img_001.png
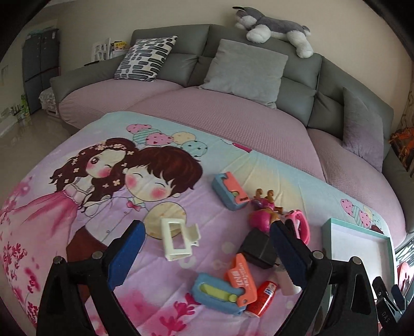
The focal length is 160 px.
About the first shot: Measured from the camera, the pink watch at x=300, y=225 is 8.6 in away.
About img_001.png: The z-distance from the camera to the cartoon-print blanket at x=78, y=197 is 8.4 in.
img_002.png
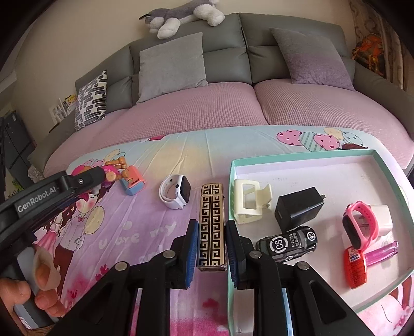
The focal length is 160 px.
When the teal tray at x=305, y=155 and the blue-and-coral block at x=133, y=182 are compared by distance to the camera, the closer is the teal tray.
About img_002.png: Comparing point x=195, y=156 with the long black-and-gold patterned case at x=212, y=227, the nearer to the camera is the long black-and-gold patterned case at x=212, y=227.
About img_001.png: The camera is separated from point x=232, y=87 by 26.9 in.
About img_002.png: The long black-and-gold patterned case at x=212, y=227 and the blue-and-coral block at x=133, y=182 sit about 8.3 in from each other.
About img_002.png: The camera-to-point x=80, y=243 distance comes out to 8.6 in.
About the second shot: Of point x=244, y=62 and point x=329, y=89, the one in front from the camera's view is point x=329, y=89.
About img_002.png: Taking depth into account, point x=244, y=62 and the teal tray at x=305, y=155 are 31.8 in apart.
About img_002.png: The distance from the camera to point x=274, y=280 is 2.3 in.
